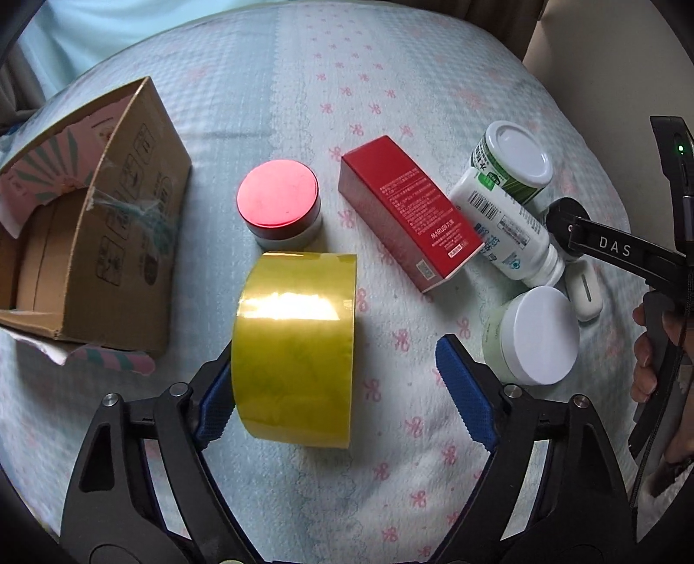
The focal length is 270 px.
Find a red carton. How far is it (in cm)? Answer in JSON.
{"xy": [415, 222], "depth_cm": 15.5}
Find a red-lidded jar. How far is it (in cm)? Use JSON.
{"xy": [278, 200], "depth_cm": 15.3}
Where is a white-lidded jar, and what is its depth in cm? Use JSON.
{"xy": [531, 336], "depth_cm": 13.5}
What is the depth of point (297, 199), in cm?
15.4
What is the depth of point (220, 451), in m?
0.13
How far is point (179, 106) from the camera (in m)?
0.22
